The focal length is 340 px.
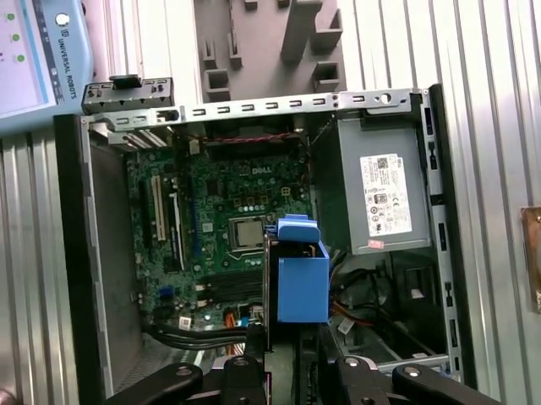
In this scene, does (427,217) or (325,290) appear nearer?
(325,290)

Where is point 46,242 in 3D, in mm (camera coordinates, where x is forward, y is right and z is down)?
(455, -308, 49)

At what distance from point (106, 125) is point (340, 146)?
0.22 m

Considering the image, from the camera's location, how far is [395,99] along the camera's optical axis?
313 millimetres

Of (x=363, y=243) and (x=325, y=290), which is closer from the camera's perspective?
(x=325, y=290)

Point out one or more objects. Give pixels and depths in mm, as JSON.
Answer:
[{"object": "bright blue bracket", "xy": [302, 274], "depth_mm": 128}, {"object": "power supply box", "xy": [372, 186], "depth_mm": 323}]

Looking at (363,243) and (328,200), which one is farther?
(328,200)

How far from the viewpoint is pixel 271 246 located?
137mm

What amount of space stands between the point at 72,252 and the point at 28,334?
0.855ft

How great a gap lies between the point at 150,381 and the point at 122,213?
14.24 inches

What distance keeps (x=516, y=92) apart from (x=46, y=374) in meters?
0.79

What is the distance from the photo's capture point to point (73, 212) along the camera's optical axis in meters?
0.29

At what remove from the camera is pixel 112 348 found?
33.5 centimetres

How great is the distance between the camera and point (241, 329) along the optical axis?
1.281 ft

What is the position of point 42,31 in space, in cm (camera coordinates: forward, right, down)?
(43.0, -29.7, -22.8)

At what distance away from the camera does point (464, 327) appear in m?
0.31

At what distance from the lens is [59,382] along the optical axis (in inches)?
17.71

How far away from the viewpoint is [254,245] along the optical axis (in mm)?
449
